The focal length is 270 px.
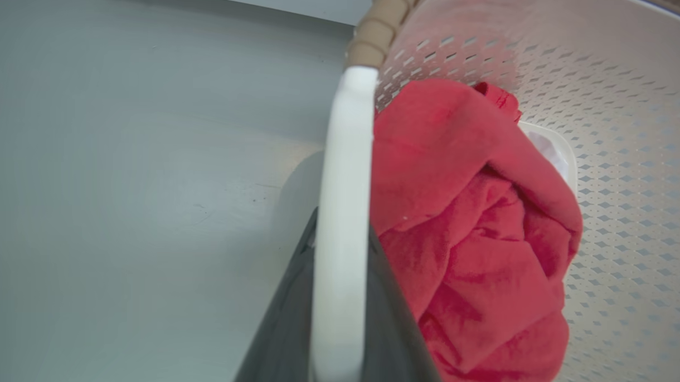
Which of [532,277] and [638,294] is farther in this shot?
[638,294]

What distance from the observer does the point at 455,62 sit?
6.06 inches

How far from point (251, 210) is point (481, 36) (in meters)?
0.189

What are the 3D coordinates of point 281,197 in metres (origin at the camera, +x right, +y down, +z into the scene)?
(-0.048, 0.005, 0.223)

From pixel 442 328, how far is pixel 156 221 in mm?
208

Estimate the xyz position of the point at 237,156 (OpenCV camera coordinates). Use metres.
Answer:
(-0.082, -0.028, 0.217)

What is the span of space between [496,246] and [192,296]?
213mm

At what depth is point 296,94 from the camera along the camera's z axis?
0.226m

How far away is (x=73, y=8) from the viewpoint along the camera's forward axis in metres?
0.188

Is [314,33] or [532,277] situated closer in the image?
[532,277]

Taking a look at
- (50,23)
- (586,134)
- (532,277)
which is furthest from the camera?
(586,134)

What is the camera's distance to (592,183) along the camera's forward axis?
24.3 centimetres

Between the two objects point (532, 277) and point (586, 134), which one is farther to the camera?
point (586, 134)

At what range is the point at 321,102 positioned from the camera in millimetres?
230

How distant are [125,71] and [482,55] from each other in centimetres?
24.5

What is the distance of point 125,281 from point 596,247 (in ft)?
1.323

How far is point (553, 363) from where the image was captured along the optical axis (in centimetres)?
12.0

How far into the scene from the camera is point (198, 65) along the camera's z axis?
21.1 centimetres

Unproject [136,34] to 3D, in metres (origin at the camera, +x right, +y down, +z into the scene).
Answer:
(-0.152, -0.118, 0.199)

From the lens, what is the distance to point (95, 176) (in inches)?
7.59

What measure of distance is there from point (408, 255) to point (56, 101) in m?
0.264

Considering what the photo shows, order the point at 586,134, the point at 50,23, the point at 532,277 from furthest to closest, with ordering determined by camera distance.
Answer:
1. the point at 586,134
2. the point at 50,23
3. the point at 532,277

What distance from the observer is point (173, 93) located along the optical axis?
0.207 meters
